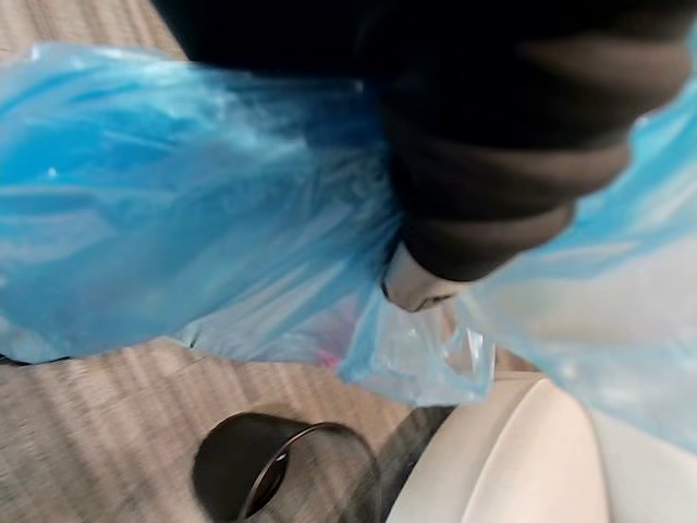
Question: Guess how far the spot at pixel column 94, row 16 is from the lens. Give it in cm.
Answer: 53 centimetres

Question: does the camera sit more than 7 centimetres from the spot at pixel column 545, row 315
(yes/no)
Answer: yes

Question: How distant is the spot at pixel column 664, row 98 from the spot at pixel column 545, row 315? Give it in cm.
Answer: 12 centimetres

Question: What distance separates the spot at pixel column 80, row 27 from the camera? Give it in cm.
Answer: 51 centimetres

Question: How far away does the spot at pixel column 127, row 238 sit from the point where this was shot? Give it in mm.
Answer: 92 millimetres

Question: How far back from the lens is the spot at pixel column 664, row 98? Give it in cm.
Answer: 5 centimetres

